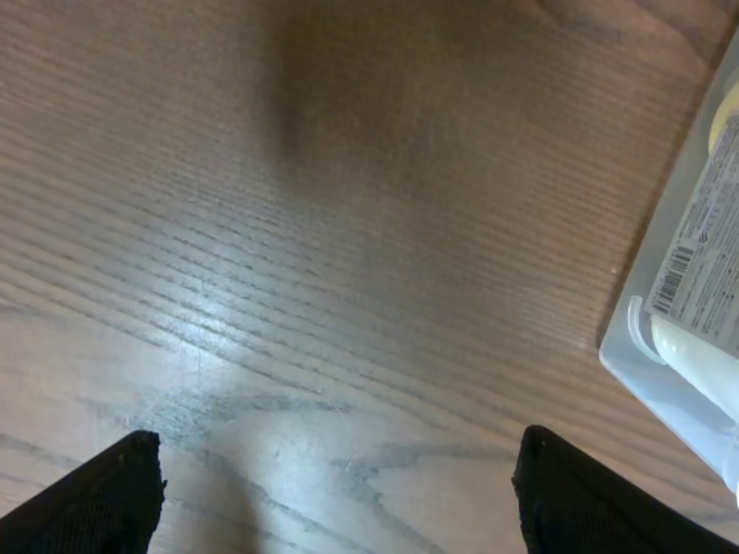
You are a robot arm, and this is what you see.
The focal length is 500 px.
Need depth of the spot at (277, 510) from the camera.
24.7 centimetres or so.
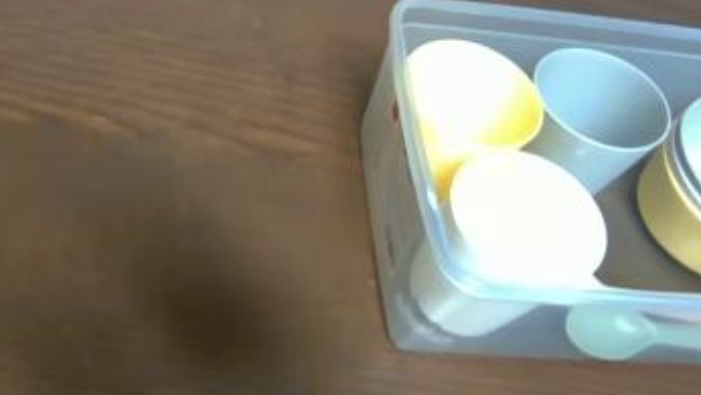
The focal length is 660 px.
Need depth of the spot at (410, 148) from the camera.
33.1 centimetres or so.
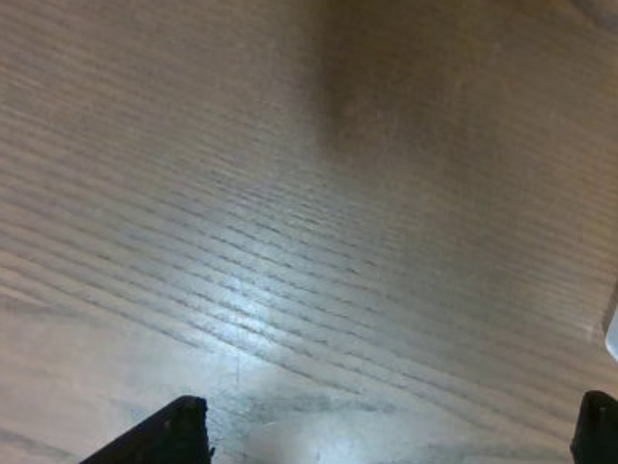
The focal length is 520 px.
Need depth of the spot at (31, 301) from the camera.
23.5 centimetres or so.
